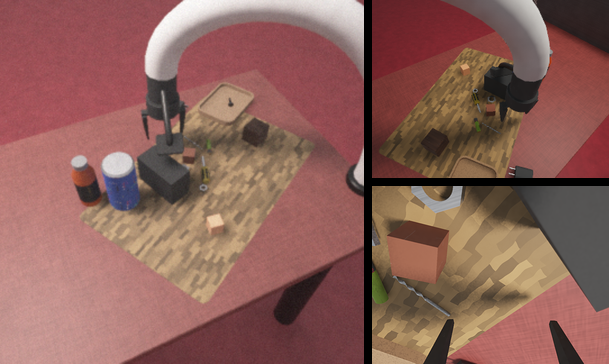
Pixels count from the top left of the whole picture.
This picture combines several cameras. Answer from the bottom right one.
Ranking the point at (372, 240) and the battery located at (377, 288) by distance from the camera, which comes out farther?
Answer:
the battery located at (377, 288)
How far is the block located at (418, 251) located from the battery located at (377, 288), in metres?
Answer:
0.071 m
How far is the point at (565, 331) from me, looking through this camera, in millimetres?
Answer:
173 mm
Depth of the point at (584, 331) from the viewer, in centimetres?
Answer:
17.2 cm
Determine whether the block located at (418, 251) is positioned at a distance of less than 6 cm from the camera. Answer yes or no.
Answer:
no
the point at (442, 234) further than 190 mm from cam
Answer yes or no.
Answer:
no
